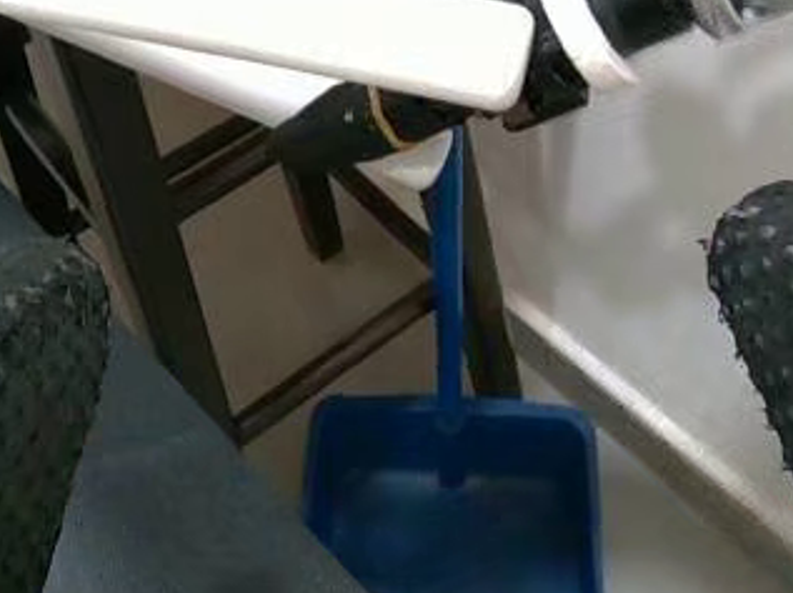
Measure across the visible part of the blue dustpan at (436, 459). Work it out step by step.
Physical size: about 25.1 cm
Edge pixels: (306, 466), (593, 452)
Apparent size = sqrt((593 - 306)^2 + (466 - 452)^2) = 287 px
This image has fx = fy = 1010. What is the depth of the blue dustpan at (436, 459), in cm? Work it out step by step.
Depth = focal length * physical size / apparent size = 1010 * 25.1 / 287 = 88.3 cm
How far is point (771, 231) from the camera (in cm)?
9.2
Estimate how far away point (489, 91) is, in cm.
24.8
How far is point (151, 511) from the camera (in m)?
0.192
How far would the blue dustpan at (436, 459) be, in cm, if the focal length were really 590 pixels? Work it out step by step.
Depth = focal length * physical size / apparent size = 590 * 25.1 / 287 = 51.6 cm
